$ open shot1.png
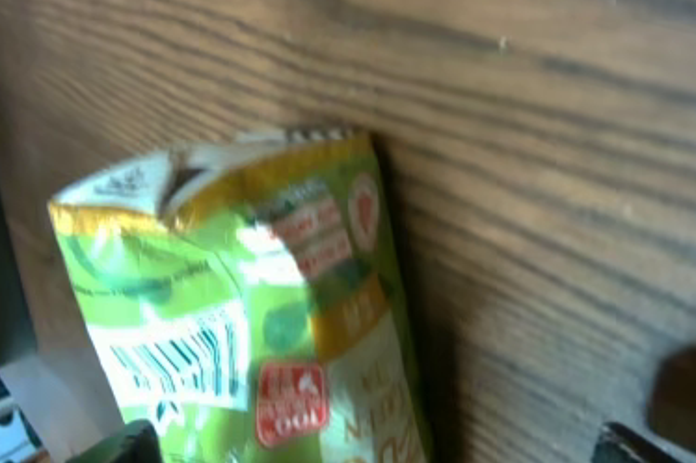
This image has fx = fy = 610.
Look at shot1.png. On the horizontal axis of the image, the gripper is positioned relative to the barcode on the right.
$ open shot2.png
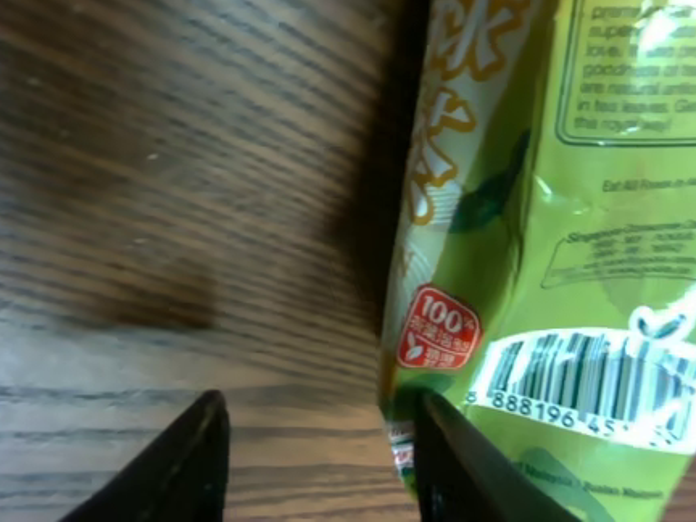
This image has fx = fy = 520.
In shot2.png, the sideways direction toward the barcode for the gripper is right.
